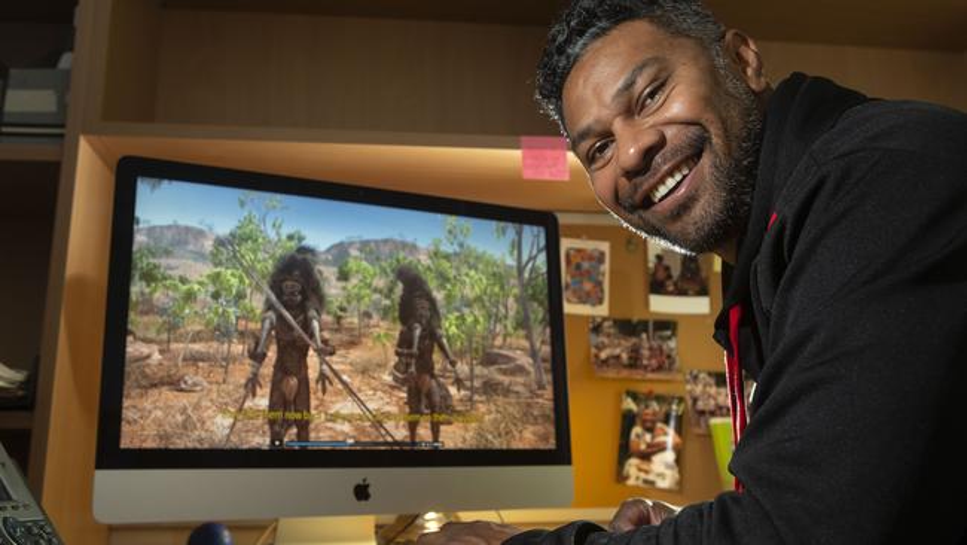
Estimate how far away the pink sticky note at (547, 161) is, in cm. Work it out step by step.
Edges: (520, 157), (568, 158)
True size ≈ 7.5 cm
Apparent size = sqrt((568 - 520)^2 + (158 - 157)^2) = 48 px
Focal length ≈ 910 px
Distance = focal length * true size / apparent size = 910 * 7.5 / 48 = 142.2 cm
